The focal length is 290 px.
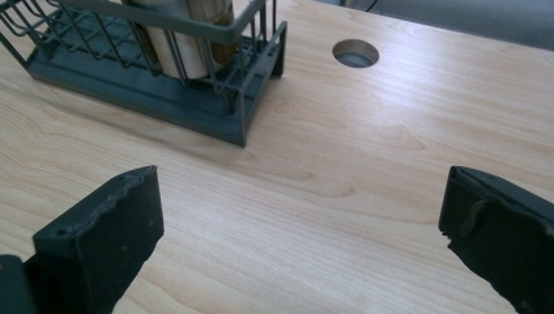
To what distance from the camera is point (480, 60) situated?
0.979 feet

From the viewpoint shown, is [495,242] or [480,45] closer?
[495,242]

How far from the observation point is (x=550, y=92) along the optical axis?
272mm

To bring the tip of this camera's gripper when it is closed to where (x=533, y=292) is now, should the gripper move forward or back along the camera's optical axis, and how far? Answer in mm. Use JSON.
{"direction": "back", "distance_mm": 51}

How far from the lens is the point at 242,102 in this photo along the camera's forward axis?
0.654 feet

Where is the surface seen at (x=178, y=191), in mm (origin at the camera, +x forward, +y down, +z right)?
(212, 26, -73)

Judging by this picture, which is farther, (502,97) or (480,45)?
(480,45)

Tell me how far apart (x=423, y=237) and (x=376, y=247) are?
1.36 inches

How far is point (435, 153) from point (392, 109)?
5.5 cm

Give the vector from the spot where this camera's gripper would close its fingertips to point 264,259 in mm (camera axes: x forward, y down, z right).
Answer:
(73, 61, -17)

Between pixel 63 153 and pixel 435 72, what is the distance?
351mm

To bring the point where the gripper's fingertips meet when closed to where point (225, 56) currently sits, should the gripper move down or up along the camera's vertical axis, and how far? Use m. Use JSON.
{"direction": "up", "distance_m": 0.079}

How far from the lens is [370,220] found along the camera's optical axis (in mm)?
200

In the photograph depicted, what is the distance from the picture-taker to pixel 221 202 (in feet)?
0.68

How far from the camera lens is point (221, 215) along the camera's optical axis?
202mm

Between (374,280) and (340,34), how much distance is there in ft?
0.86

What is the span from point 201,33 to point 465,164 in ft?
0.72

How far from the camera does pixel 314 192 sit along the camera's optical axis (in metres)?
0.21

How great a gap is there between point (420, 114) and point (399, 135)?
0.03m

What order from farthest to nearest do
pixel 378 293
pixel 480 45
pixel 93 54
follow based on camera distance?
pixel 480 45 → pixel 93 54 → pixel 378 293

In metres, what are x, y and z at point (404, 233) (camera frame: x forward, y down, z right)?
(0.195, 0.053, 0.088)

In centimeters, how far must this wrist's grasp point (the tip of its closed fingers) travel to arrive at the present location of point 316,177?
11.0

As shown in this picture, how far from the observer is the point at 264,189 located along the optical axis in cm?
21.3

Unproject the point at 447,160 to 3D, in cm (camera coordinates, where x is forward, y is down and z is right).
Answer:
(22.9, 0.3, 13.8)

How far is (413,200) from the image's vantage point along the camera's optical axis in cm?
20.9

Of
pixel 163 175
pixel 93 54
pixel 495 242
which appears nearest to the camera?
pixel 495 242

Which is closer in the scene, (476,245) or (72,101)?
(476,245)
